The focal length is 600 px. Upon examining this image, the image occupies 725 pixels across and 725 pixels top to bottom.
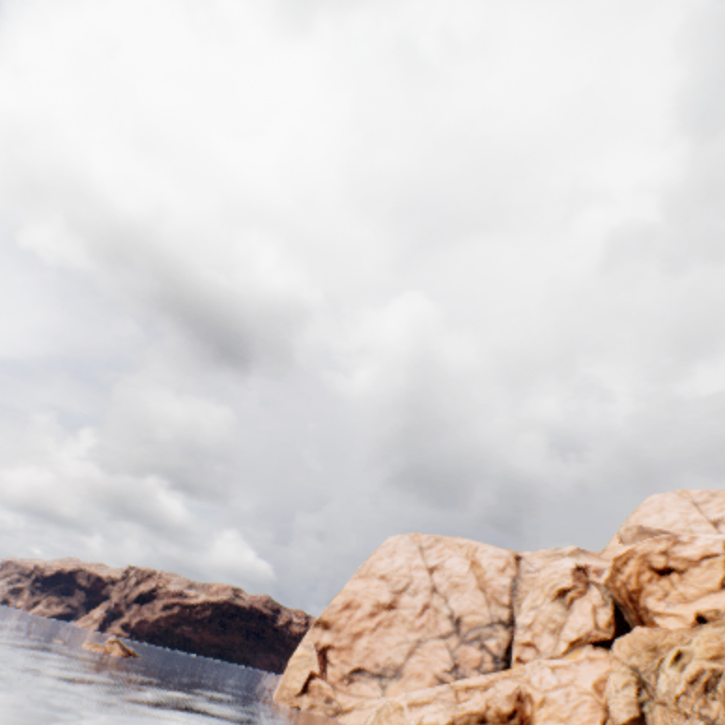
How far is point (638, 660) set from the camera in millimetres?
45156

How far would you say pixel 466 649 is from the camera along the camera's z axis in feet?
250

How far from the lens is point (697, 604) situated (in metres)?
56.5

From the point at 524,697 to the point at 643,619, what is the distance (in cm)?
1501

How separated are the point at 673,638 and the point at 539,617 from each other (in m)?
20.7

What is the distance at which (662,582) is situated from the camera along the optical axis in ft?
197

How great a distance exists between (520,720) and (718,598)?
21317mm

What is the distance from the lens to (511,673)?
57695 mm

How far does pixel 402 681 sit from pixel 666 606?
112 ft

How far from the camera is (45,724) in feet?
99.7

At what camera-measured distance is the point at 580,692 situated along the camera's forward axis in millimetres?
52678

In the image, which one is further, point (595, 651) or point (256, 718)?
point (595, 651)

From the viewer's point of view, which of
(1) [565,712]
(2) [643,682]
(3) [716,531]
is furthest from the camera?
(3) [716,531]

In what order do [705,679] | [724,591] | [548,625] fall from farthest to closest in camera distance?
1. [548,625]
2. [724,591]
3. [705,679]

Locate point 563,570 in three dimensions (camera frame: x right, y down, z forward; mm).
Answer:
(22948, 24824, 69562)

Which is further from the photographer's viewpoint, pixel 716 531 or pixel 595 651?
pixel 716 531

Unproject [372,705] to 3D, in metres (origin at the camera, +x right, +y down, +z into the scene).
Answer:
(1.00, 39.97, 65.25)

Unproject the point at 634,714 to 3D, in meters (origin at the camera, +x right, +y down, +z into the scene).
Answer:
(18.56, 24.63, 40.65)

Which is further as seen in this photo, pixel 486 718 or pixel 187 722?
pixel 486 718

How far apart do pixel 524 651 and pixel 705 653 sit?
25.5 meters

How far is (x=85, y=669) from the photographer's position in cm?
5594

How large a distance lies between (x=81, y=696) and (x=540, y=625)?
47.9m

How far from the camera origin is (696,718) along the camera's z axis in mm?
38016
